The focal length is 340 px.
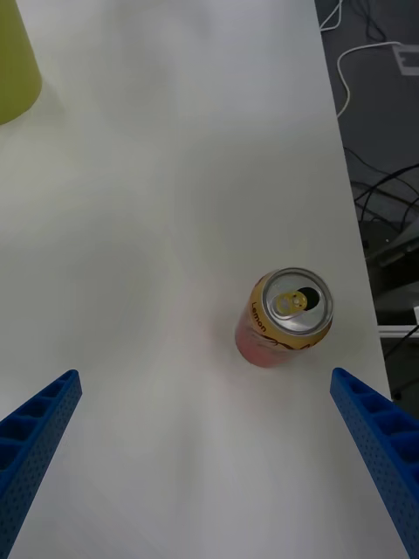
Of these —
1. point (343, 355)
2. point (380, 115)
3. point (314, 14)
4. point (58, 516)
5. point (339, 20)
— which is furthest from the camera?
point (339, 20)

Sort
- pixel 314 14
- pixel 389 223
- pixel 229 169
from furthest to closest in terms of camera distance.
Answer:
pixel 389 223 → pixel 314 14 → pixel 229 169

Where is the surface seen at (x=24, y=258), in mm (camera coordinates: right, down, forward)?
(-214, -27, 398)

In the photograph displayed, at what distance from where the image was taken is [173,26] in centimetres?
57.1

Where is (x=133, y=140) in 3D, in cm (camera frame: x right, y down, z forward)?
(-10.2, -19.5, 47.3)

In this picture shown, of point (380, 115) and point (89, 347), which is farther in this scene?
point (380, 115)

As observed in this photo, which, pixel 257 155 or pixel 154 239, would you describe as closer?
pixel 154 239

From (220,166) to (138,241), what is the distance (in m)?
0.154

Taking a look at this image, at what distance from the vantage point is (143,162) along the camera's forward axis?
1.505 feet

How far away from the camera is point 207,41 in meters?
0.560

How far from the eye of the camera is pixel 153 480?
0.317 meters

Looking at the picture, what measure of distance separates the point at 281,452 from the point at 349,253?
0.789ft

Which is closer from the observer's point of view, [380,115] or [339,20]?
[380,115]

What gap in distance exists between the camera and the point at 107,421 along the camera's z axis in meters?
0.335

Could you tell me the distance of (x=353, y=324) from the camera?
15.07 inches

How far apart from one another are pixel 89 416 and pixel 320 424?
23.0 centimetres

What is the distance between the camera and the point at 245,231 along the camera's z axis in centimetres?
42.4

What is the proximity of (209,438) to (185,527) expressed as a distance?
0.251ft

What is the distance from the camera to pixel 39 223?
1.366 feet

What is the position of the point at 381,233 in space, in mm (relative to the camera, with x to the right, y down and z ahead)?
(558, -154, 1101)

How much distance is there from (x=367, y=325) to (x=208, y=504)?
0.247 m

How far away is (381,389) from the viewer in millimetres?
356

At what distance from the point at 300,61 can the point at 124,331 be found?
507mm
